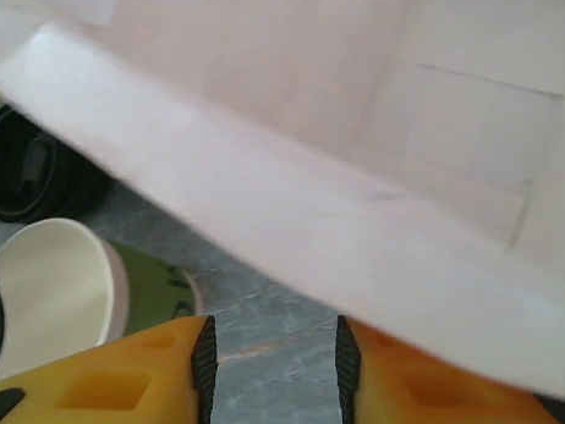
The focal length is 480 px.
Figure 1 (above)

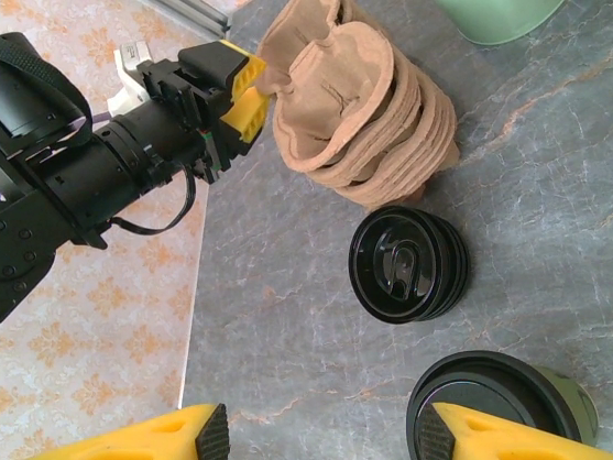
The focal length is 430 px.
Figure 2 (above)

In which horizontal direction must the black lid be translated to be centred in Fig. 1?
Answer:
right
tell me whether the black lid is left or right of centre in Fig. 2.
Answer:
right
